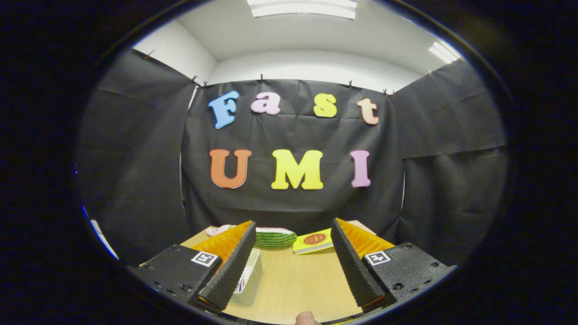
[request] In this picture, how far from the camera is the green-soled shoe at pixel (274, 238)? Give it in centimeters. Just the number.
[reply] 64.6
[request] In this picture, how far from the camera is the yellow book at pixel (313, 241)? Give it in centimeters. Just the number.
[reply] 68.5
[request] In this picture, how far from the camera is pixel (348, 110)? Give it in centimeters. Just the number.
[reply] 104.5
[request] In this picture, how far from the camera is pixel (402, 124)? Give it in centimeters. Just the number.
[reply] 96.8
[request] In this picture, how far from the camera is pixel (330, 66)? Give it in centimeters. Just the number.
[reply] 115.3
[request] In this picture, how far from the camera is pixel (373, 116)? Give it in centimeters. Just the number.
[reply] 103.8
